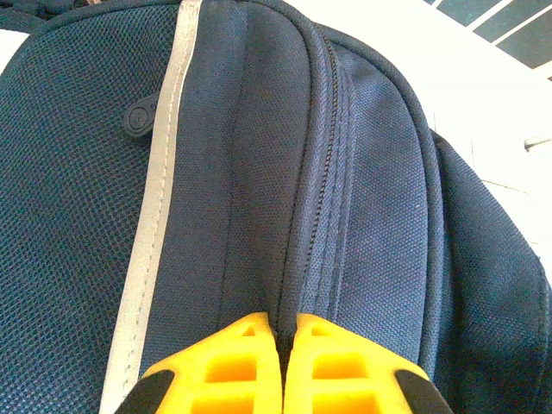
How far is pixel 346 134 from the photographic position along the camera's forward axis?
0.108 meters

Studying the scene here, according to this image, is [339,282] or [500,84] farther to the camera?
[500,84]

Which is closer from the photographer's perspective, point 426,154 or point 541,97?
point 426,154

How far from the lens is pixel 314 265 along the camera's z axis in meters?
0.094

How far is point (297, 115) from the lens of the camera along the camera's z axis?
0.328ft

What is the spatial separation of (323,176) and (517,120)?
734 millimetres

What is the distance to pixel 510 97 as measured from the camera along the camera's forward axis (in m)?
0.577

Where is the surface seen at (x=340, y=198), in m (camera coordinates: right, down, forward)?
(0.020, -0.003, 0.104)

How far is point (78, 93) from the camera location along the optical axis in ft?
0.430

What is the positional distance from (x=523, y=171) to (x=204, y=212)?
779 millimetres

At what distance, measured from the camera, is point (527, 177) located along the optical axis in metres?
0.688

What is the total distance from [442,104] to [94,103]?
0.587 meters

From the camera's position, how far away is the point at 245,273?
4.20 inches

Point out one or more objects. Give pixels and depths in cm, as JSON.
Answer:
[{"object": "backpack", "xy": [371, 172], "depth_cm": 12.2}]

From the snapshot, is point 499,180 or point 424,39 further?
point 499,180

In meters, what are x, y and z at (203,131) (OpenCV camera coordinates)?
(-0.025, -0.027, 0.120)

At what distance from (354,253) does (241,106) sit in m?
0.063

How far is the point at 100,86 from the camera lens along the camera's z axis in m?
0.132
